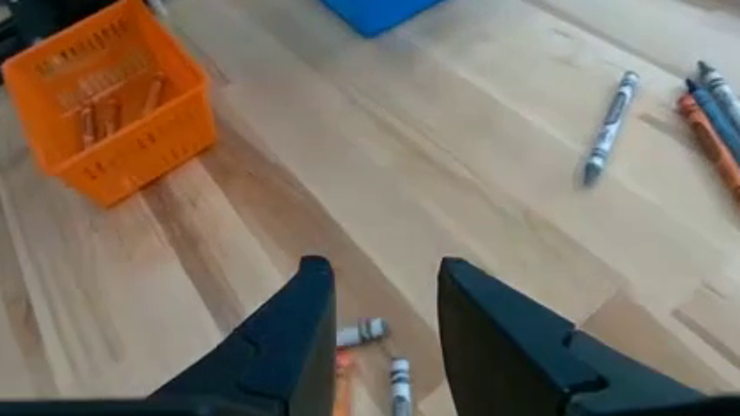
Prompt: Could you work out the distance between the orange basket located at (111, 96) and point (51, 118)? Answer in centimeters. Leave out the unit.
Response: 5.0

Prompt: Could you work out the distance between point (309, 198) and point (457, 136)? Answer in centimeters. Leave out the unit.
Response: 10.1

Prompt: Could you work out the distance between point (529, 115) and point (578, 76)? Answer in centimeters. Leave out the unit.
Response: 4.7

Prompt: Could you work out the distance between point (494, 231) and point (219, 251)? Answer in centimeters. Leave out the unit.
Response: 16.0

